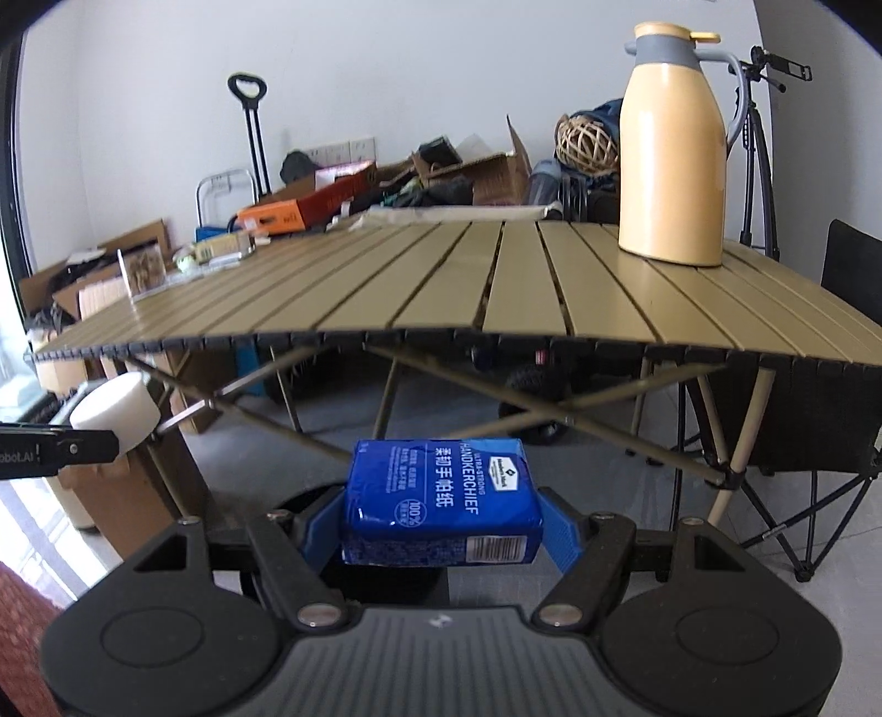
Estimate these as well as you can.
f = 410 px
Suppose the cream thermos jug at [675, 140] stays put and the blue tissue pack at [424, 504] is blown away from it. Would the blue tissue pack at [424, 504] drift to the right in the photo? Answer: No.
Splitting the image with a vertical line between the blue tissue pack at [424, 504] and the cream thermos jug at [675, 140], is the cream thermos jug at [675, 140] in the left or right part? Answer: Right.
If the lens is focused on the blue tissue pack at [424, 504], should I tell the photographer to turn the focus farther or nearer to sharpen the cream thermos jug at [675, 140]? Answer: Farther.
